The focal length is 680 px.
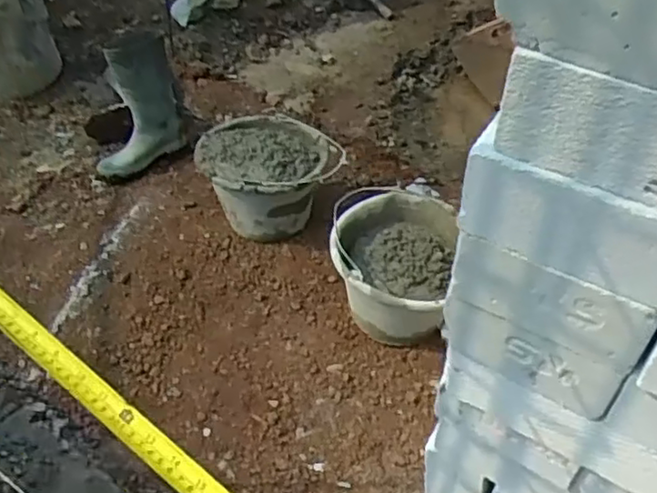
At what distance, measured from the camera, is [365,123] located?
7.729ft

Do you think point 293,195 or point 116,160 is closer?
point 293,195

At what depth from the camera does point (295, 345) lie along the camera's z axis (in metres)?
1.48

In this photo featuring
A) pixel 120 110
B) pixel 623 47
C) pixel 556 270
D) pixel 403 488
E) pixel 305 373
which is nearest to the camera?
pixel 623 47

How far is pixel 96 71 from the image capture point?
8.384ft

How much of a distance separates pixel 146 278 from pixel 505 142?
3.979 ft

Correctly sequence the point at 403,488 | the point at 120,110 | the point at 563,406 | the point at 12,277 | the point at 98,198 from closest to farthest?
the point at 563,406, the point at 403,488, the point at 12,277, the point at 98,198, the point at 120,110

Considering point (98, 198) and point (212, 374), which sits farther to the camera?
point (98, 198)

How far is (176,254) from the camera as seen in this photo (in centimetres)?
168.9

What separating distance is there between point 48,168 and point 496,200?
176.3cm

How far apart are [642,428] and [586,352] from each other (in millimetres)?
114

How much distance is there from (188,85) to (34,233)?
2.894 ft

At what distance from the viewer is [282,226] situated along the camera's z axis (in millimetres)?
1649

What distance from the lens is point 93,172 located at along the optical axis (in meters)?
2.01

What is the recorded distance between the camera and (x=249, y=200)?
5.108ft

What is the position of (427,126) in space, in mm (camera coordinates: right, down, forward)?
(362, -439, 2485)

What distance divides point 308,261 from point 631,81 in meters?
1.17

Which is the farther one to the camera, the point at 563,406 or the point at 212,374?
the point at 212,374

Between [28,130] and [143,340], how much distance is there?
1.14m

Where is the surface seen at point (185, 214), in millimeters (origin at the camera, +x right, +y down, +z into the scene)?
(-381, -86, 1799)

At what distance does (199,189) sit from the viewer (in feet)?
6.21

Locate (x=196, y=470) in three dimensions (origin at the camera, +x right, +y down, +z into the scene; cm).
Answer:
(-9.4, 16.0, 48.3)

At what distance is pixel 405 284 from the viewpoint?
53.81 inches
